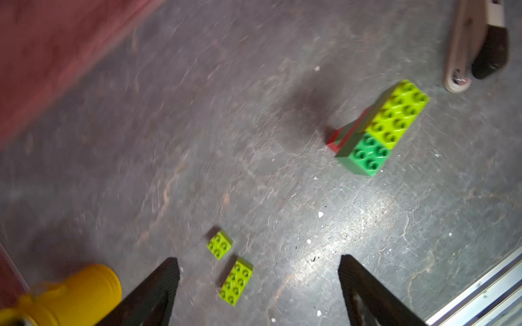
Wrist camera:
sideways alignment to the lime square brick near <220, 245>: left by 0.065m
the lime square brick near <220, 245> forward separation from the gripper tips along the gripper's pointing direction: 0.154m
